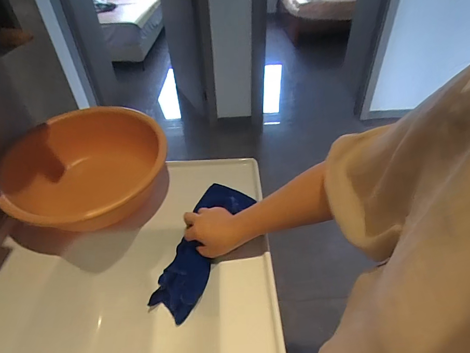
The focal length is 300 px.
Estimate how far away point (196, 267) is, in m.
0.57
